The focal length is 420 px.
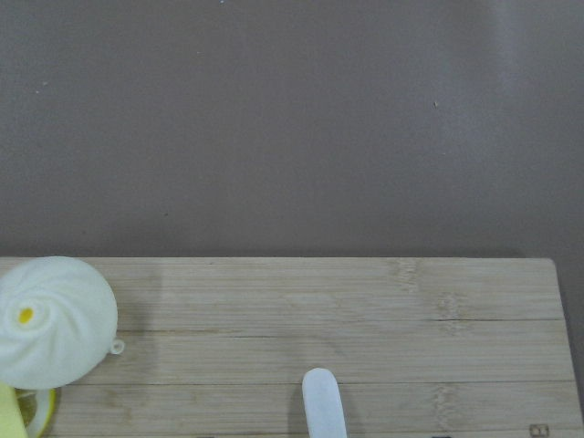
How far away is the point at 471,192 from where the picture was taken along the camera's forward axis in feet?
0.849

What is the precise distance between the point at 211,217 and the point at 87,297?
0.267 ft

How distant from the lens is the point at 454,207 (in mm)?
255

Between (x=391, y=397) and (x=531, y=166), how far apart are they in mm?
168

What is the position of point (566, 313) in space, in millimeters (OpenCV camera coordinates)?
(155, 52, 239)

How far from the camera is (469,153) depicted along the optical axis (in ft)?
0.875

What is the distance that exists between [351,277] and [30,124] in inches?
8.39

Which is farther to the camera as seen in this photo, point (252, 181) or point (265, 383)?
point (252, 181)

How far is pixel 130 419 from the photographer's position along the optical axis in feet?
0.654

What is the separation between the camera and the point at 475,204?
0.842 feet

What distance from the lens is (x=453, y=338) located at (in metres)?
0.219

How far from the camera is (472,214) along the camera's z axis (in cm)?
25.4

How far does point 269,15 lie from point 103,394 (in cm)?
25.2

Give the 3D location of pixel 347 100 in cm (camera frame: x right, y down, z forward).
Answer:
(3.5, -7.8, 27.4)

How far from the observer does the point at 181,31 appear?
283 mm

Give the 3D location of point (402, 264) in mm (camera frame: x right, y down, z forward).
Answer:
(60, 23, 230)

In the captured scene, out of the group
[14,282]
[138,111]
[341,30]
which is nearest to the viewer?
[14,282]

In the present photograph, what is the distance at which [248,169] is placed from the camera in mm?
256

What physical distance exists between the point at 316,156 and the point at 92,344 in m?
0.158

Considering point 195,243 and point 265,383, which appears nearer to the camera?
point 265,383

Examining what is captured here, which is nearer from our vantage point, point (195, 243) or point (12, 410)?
point (12, 410)

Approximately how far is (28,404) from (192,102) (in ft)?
0.607

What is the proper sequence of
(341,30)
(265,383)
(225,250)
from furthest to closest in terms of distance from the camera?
(341,30)
(225,250)
(265,383)
